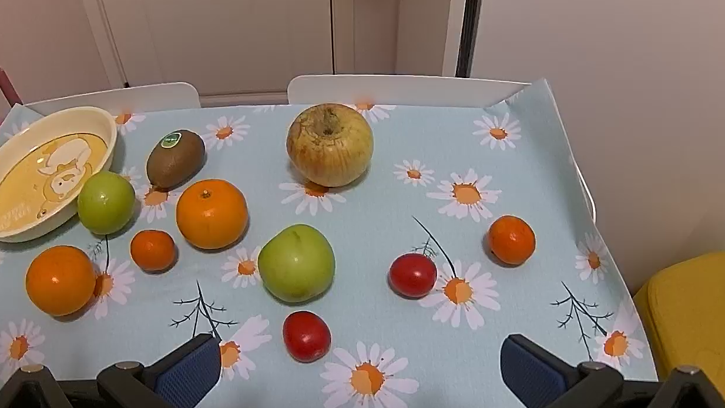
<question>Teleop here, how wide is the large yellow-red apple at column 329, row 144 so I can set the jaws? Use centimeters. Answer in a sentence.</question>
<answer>The physical width of the large yellow-red apple at column 329, row 144 comes out to 7.2cm.</answer>
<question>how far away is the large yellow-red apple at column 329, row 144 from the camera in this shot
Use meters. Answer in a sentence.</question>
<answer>The estimated depth of the large yellow-red apple at column 329, row 144 from the camera is 0.342m.</answer>
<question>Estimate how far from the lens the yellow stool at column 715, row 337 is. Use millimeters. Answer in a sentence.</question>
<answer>In this image, the depth of the yellow stool at column 715, row 337 is roughly 605mm.</answer>
